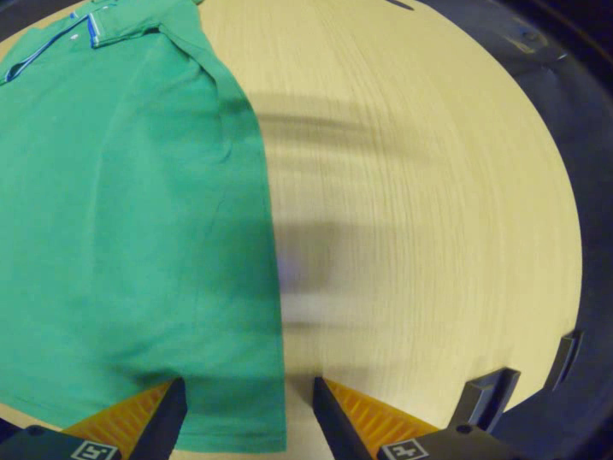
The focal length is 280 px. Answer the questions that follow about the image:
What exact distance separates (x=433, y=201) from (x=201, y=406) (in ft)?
0.592

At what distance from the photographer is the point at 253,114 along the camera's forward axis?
0.135 m

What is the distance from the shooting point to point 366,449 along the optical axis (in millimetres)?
65

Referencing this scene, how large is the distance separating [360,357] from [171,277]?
104 millimetres

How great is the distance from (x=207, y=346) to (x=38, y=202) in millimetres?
136

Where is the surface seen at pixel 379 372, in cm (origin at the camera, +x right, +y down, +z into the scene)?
(4.3, 8.3, 12.6)

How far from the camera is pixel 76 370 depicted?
8.9cm

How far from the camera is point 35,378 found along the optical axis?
7.7 centimetres

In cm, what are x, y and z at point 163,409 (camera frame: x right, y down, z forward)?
(-5.6, 8.5, 7.9)

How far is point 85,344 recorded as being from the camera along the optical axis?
0.308 ft

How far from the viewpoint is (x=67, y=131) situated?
0.111 m

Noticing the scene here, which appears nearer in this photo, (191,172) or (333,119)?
(191,172)

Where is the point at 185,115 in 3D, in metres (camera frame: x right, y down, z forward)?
(-0.060, -0.073, 0.128)

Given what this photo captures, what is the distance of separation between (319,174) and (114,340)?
5.53 inches

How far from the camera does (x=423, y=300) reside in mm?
138

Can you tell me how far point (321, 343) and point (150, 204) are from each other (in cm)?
11.3

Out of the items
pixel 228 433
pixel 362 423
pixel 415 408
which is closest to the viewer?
pixel 362 423

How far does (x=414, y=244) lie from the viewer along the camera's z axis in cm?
14.2

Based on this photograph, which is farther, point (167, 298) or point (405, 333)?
point (405, 333)

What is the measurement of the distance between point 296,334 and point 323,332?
0.53 inches

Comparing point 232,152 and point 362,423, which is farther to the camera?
point 232,152

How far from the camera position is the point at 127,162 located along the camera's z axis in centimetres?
11.6

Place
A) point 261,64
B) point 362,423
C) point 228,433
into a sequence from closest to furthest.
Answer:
point 362,423
point 228,433
point 261,64
